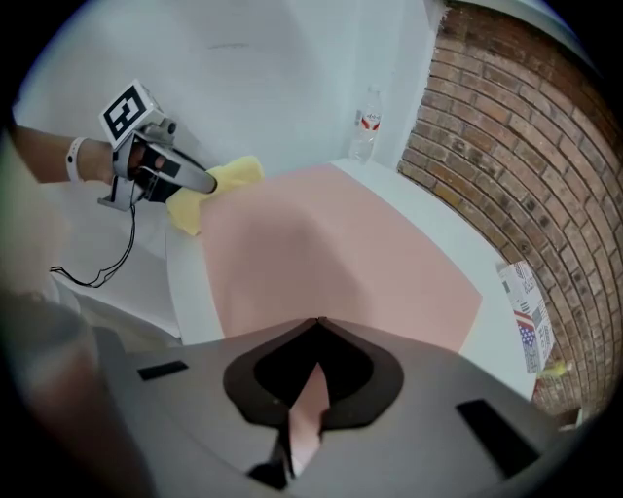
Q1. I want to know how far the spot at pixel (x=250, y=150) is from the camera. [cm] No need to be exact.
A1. 32 cm

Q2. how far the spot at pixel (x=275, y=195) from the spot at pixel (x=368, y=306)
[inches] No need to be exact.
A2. 7 in

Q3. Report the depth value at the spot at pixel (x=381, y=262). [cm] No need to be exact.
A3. 14 cm

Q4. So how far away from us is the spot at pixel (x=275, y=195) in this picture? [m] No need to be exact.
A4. 0.18 m

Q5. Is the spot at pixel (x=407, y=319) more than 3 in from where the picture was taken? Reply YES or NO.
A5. YES

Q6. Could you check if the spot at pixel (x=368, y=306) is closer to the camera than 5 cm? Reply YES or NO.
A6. NO

